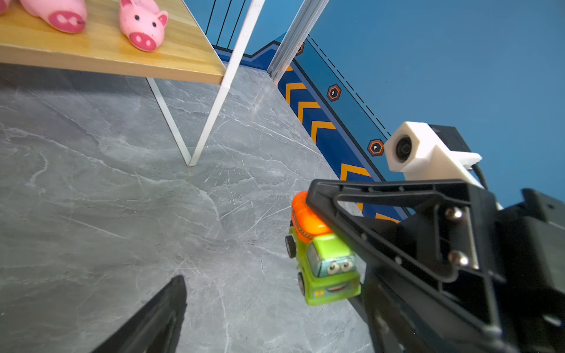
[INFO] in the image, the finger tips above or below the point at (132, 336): Above
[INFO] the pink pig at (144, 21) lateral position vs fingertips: Left 0.100 meters
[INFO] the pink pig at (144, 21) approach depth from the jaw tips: 0.120 meters
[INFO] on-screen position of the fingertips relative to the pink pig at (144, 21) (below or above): Below
